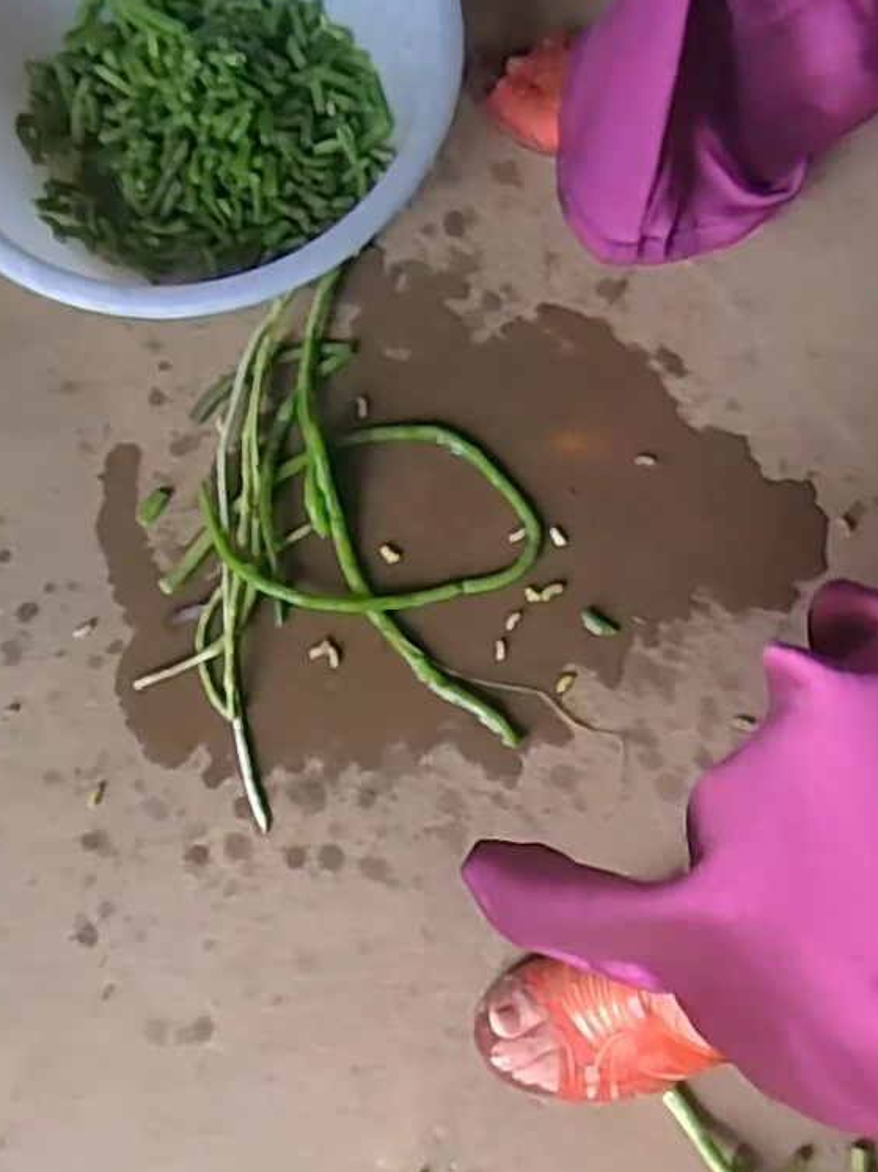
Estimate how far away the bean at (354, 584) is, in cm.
64.9
